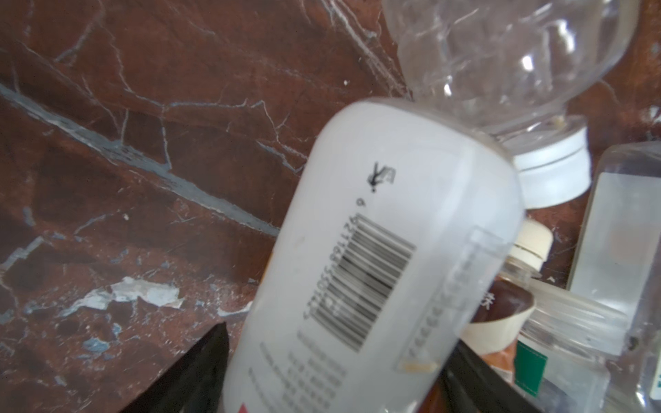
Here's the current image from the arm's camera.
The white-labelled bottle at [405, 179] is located 7.1 cm from the end effector's fingertips.
